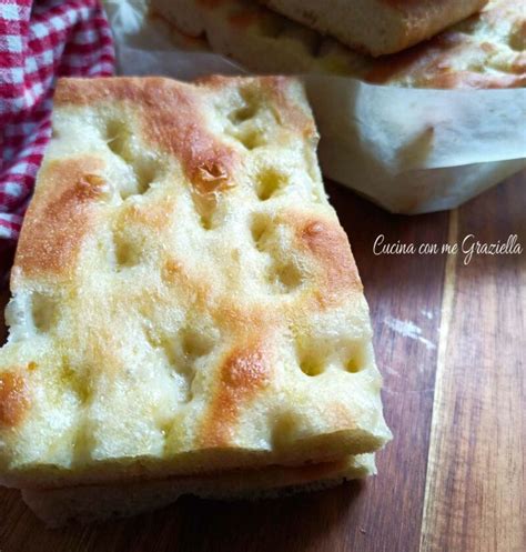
[request] Where along the depth axis is the baked bread slice @ (189, 484), counting from the camera (m)?
[reply] 0.32
